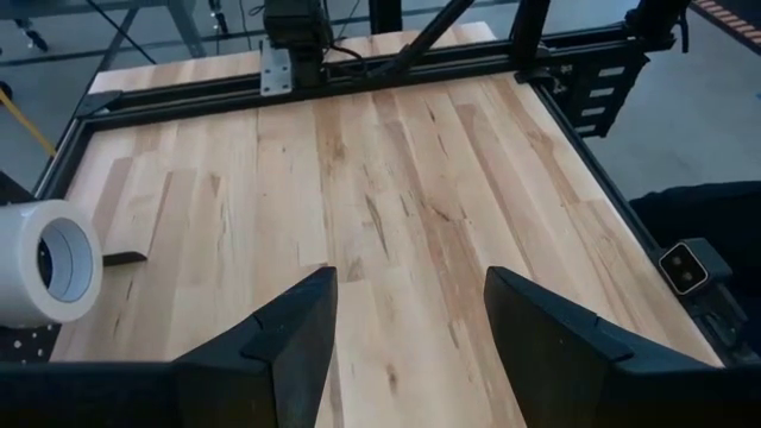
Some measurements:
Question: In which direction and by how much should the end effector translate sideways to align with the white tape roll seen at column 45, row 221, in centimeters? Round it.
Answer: Probably 31 cm left.

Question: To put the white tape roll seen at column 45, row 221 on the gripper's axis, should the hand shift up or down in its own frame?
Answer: Shift down.

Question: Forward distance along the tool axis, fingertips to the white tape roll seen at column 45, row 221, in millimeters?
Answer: Something like 223 mm.

